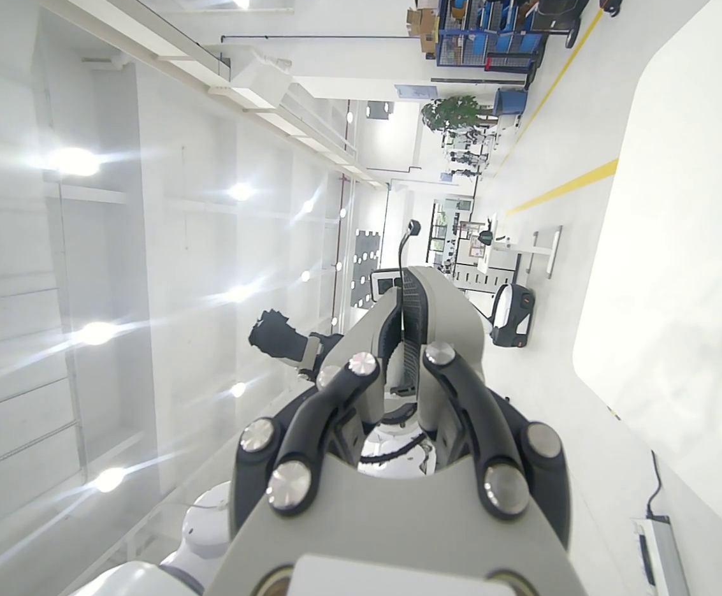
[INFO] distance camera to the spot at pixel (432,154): 269.5 inches
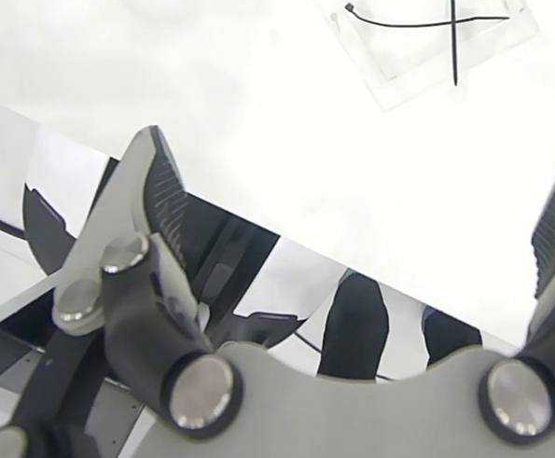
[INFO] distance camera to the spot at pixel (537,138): 9.5 inches
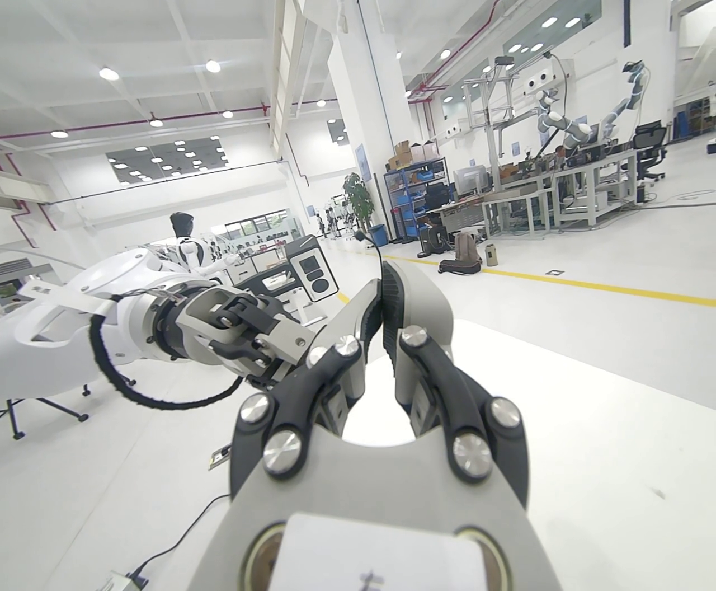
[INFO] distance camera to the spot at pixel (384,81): 179.7 inches
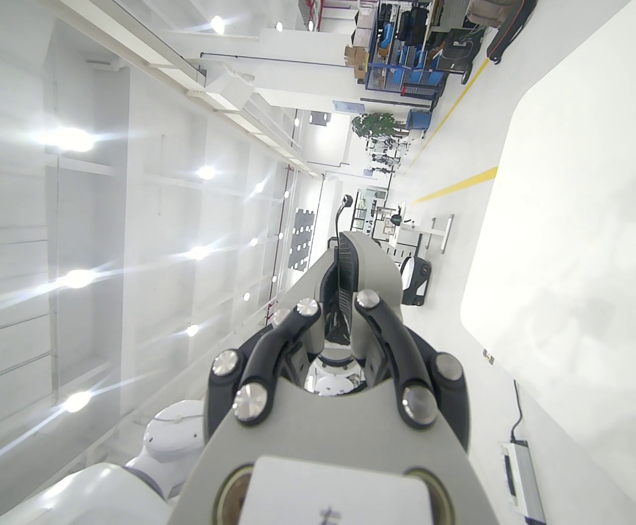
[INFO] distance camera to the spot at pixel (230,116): 207.1 inches
